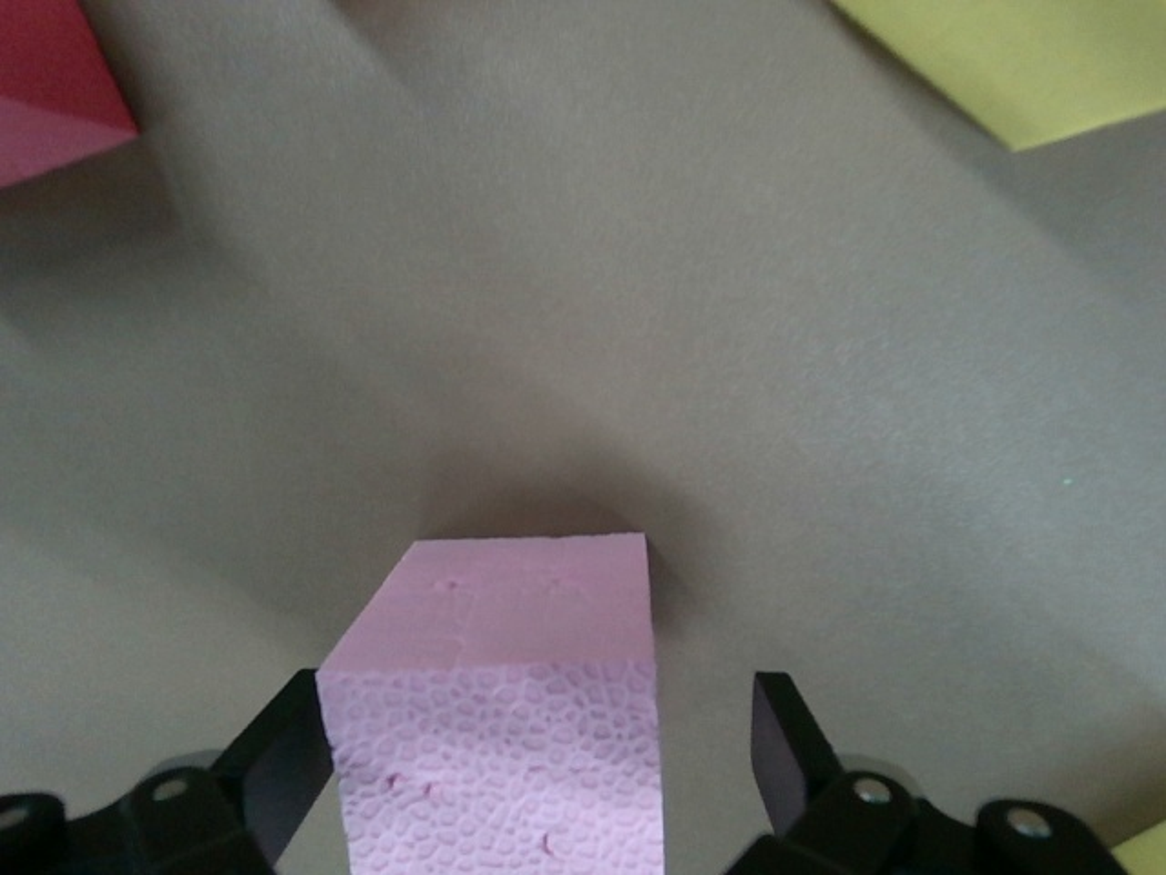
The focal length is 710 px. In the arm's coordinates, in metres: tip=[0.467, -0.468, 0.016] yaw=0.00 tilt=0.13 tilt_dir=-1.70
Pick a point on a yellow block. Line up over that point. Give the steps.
Yellow block: pixel (1043, 72)
Going straight down, the gripper lands at: (544, 712)
Error right in the image ≈ 0.093 m
Error up in the image ≈ 0.133 m
Image right, in the arm's axes = (cos(yaw), sin(yaw)) = (cos(0.00), sin(0.00)) = (1.000, 0.000)
Image up, in the arm's axes = (-sin(yaw), cos(yaw)) = (0.000, 1.000)
Move = error right × image right + error up × image up = 0.093 × (1.000, 0.000) + 0.133 × (0.000, 1.000) = (0.093, 0.133) m
Goal = tip + move = (0.467, -0.468) + (0.093, 0.133) = (0.560, -0.335) m
Distance to move = √(0.093² + 0.133²) = 0.162 m
Already lined up (within 0.02 m)? 0.162 ≥ 0.02, so no
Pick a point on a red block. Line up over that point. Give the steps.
Red block: pixel (62, 110)
Going straight down, the gripper lands at: (544, 712)
Error right in the image ≈ -0.094 m
Error up in the image ≈ 0.134 m
Image right, in the arm's axes = (cos(yaw), sin(yaw)) = (cos(0.00), sin(0.00)) = (1.000, 0.000)
Image up, in the arm's axes = (-sin(yaw), cos(yaw)) = (0.000, 1.000)
Move = error right × image right + error up × image up = -0.094 × (1.000, 0.000) + 0.134 × (0.000, 1.000) = (-0.094, 0.134) m
Goal = tip + move = (0.467, -0.468) + (-0.094, 0.134) = (0.373, -0.334) m
Distance to move = √((-0.094)² + 0.134²) = 0.164 m
Already lined up (within 0.02 m)? 0.164 ≥ 0.02, so no
